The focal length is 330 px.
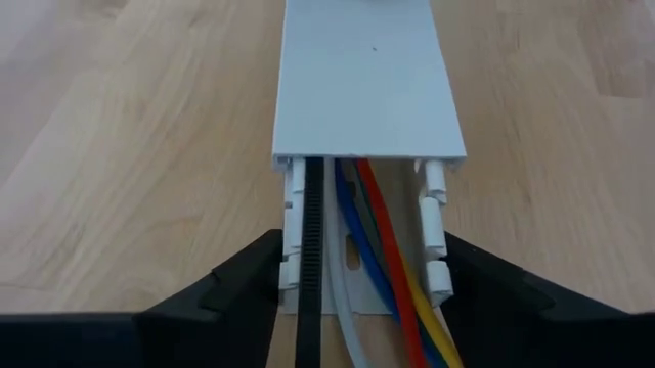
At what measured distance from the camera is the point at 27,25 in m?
0.18

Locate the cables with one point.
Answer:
[394,256]

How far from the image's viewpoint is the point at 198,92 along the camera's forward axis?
162 millimetres

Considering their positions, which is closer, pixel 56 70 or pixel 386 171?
pixel 386 171

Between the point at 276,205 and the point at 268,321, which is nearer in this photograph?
the point at 268,321

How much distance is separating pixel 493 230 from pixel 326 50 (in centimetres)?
9.2

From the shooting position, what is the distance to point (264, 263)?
81mm

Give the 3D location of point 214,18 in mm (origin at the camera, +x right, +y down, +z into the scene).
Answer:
(-66, -96, 189)

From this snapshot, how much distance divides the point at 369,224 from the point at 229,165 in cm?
6.6

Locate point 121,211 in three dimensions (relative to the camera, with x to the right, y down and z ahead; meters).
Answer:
(-0.084, 0.010, 0.133)

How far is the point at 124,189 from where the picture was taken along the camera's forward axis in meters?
0.14

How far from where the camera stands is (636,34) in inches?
7.25

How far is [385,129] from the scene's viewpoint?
88 millimetres

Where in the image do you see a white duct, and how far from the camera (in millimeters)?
(362,82), 97 millimeters

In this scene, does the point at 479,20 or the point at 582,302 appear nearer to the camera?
the point at 582,302

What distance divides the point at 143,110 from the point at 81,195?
0.05m

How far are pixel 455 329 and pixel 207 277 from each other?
6.5 centimetres

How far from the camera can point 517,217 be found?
13.2 cm

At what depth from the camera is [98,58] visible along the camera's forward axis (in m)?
0.17
